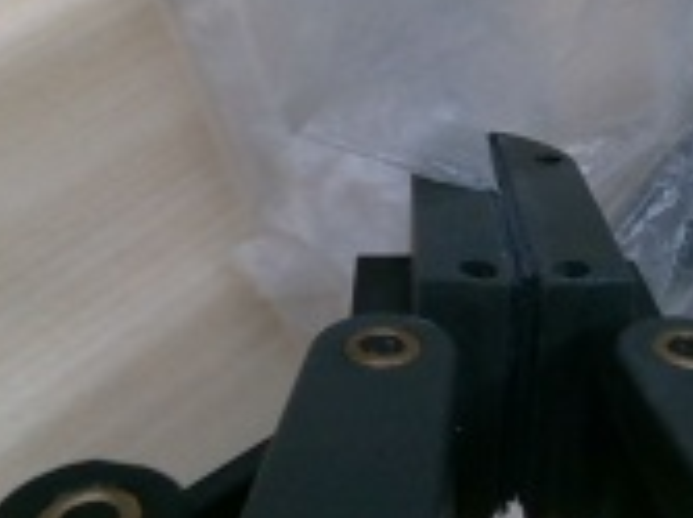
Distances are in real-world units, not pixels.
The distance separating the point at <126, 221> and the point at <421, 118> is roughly 50 mm.
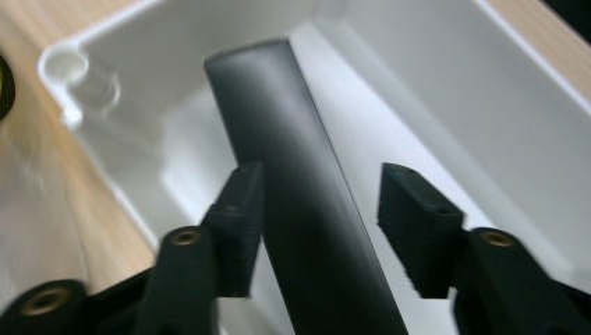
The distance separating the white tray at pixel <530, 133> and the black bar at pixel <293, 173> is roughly 154 mm.
